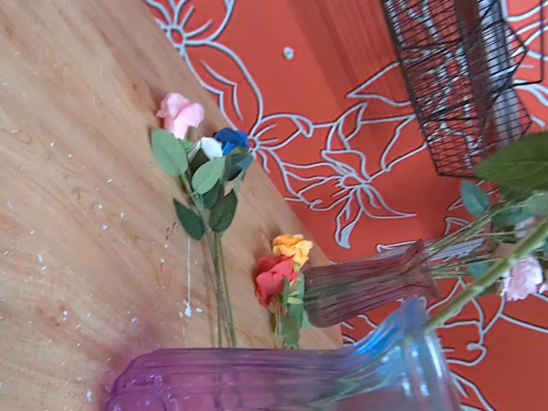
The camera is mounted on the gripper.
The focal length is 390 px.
Depth to the spot at x=311, y=371, please. I need it in centimetres. Answer in a sentence. The spot at x=311, y=371 is at a depth of 24.1 centimetres.
Is it the spot at x=282, y=319 or the spot at x=123, y=251 that's closer to the camera? Answer in a sentence. Comparing the spot at x=282, y=319 and the spot at x=123, y=251, the smaller distance from the camera belongs to the spot at x=123, y=251.
Can you tell if the spot at x=467, y=239 is closer to the camera than the spot at x=161, y=345? Return a boolean. false
Can you measure the spot at x=311, y=371 to the spot at x=37, y=389, in centimetres? Answer in a sentence. Going straight from the spot at x=311, y=371 to the spot at x=37, y=389 covers 17.4 centimetres.
is the spot at x=143, y=343 closer than 20 centimetres to the camera
Return a boolean. false
How far off is the spot at x=37, y=389 from whoever took this picture, in centimetres? Answer in a sentence. The distance from the camera to the spot at x=37, y=389 comes out to 22.8 centimetres.
